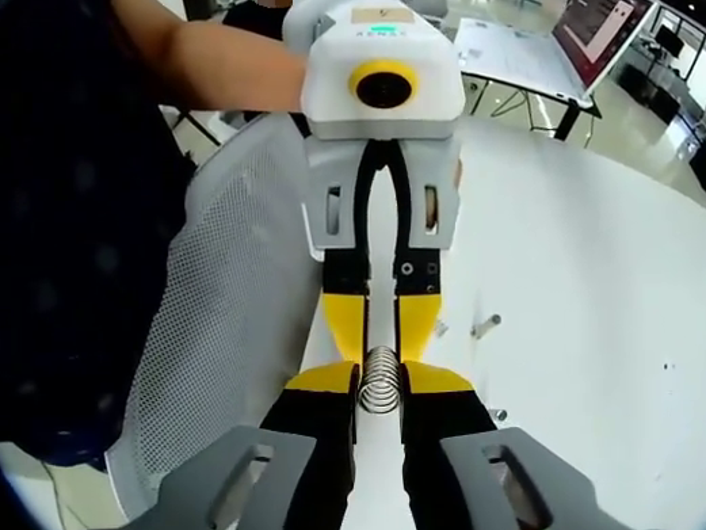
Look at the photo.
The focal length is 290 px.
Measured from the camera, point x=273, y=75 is 21.2 cm away.
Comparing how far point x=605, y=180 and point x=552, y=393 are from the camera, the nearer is point x=552, y=393.
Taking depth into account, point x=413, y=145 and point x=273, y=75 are 16.9 cm apart.
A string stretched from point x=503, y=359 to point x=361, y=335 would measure 24.7 cm.
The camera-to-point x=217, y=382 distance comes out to 24.0 cm.
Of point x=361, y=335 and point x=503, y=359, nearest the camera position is point x=361, y=335.
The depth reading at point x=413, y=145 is 13.7 cm.
